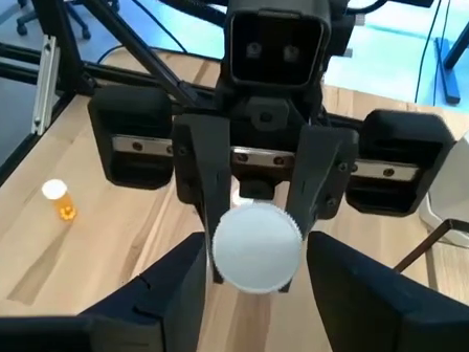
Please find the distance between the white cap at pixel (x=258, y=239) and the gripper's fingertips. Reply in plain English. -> The separation between the fingertips and the white cap at pixel (x=258, y=239) measures 1.1 centimetres.
